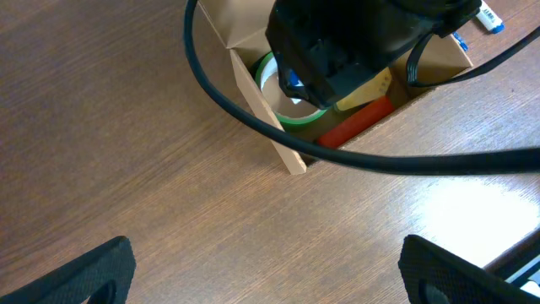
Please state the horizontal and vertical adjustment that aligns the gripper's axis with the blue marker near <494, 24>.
Right: 292 mm; up: 67 mm.
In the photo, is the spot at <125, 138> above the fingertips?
Yes.
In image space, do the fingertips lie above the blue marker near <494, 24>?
No.
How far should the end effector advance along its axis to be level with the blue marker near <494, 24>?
Approximately 321 mm.
